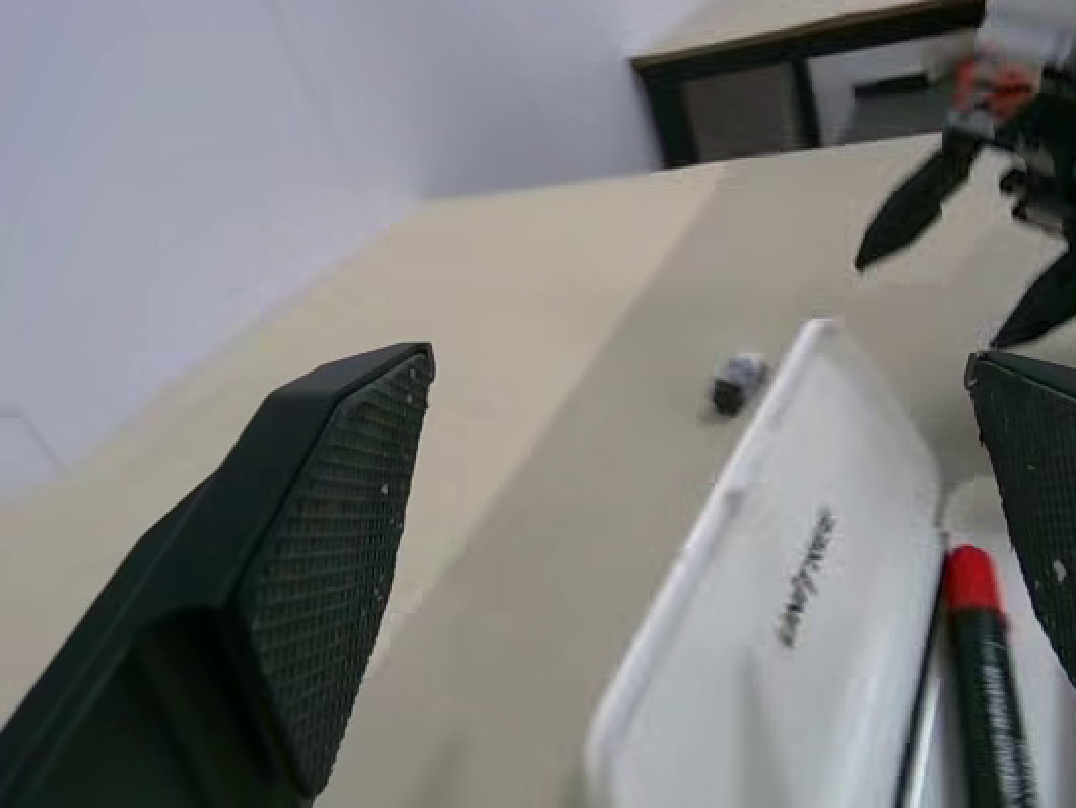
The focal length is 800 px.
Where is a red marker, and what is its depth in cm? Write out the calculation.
Location: (999, 768)
Endpoints: (956, 682), (1012, 675)
Span in pixels = sqrt((1012 - 956)^2 + (682 - 675)^2) = 56 px
Physical span ≈ 1.6 cm
Distance from the camera = focal length * physical span / span in pixels = 800 * 1.6 / 56 = 22.9 cm
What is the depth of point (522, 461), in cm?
42.4
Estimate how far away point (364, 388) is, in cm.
8.1
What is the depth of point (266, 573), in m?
0.061
